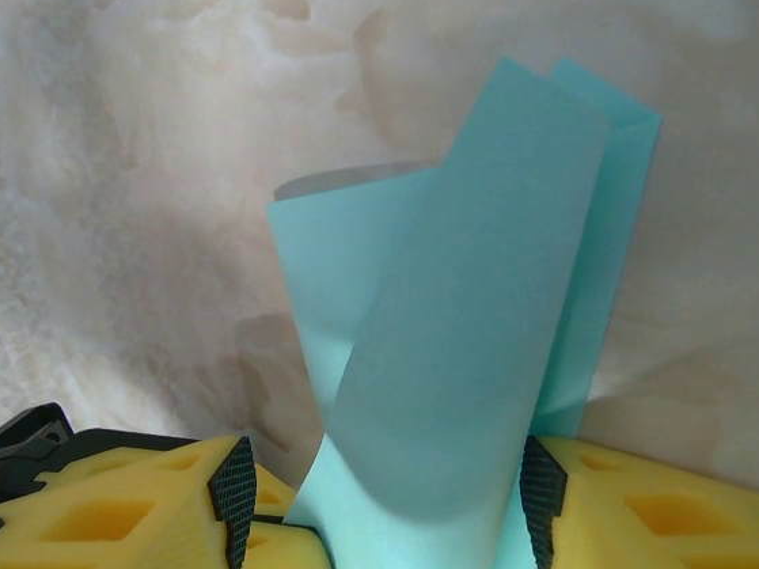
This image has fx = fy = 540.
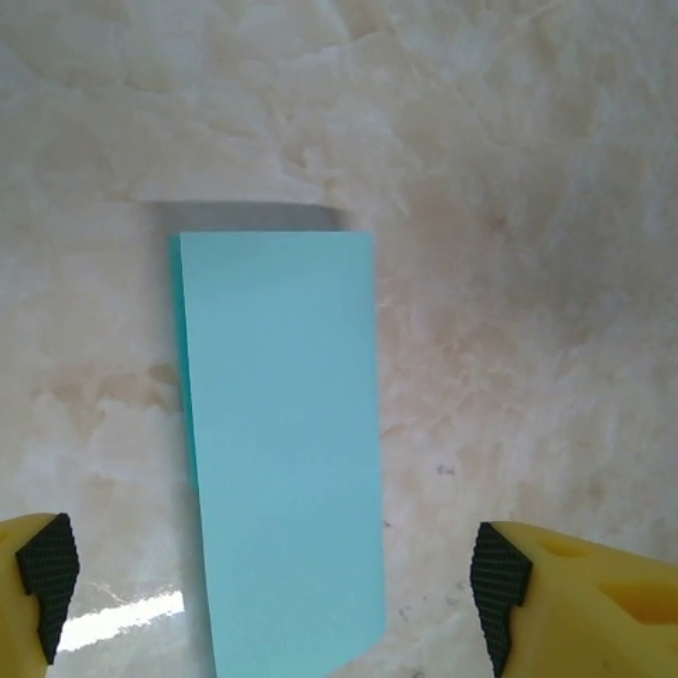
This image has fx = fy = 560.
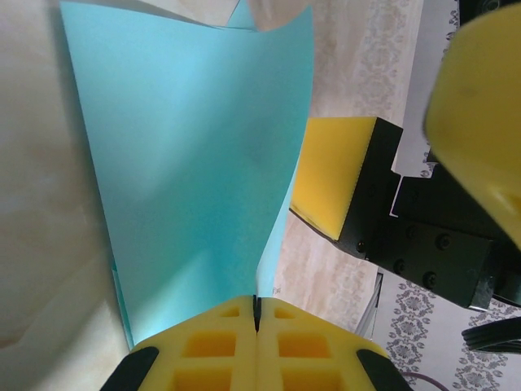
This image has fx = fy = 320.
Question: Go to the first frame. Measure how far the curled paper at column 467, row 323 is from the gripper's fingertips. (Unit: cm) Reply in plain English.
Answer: 3.0 cm in a straight line.

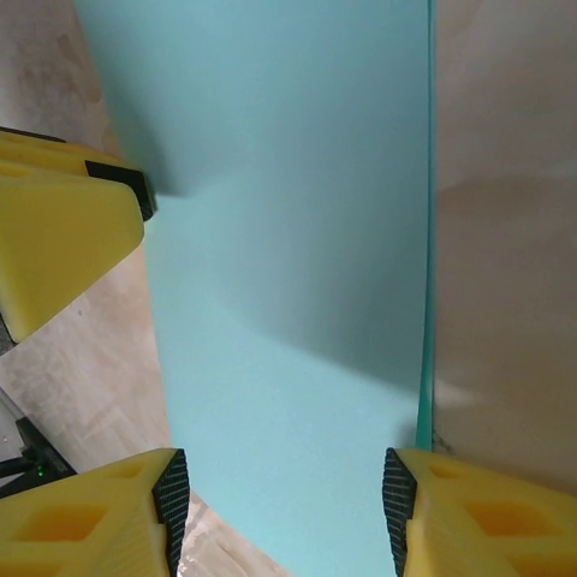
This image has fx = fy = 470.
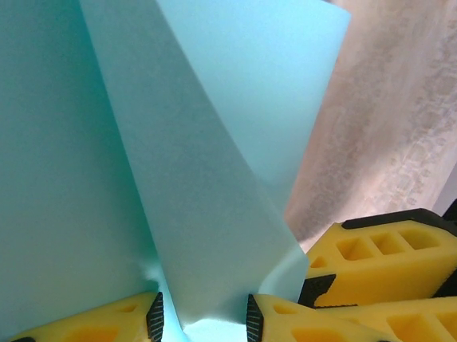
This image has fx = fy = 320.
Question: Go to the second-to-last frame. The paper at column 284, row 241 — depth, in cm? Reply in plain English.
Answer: I'd say 10.2 cm.

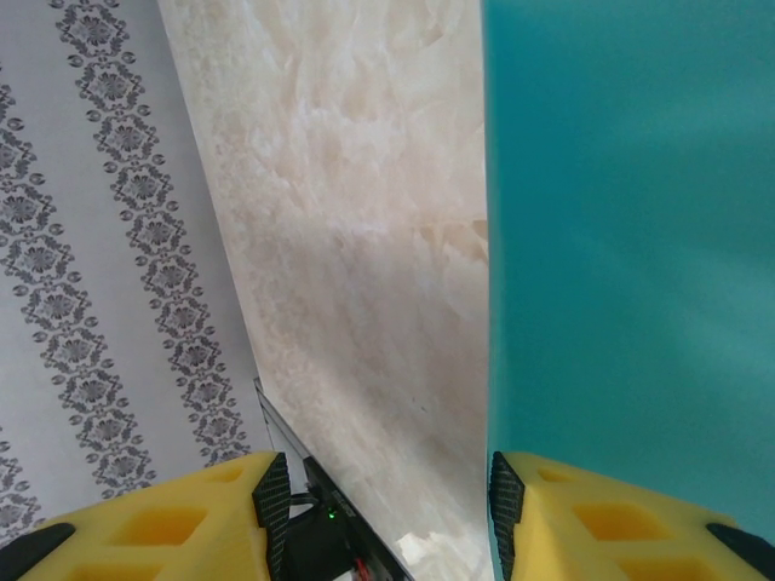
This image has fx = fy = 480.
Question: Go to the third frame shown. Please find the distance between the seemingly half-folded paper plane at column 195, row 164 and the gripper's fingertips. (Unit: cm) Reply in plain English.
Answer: About 5.1 cm.

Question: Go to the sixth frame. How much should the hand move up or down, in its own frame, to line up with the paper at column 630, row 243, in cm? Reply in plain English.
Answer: Target offset 3.1 cm up.

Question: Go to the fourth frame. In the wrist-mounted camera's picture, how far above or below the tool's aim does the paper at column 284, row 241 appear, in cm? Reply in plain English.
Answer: That's 3.8 cm up, gripper frame.

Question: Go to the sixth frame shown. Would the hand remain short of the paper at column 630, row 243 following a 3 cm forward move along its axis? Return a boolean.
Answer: true

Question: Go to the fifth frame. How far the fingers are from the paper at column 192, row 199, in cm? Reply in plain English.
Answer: It measures 4.1 cm.

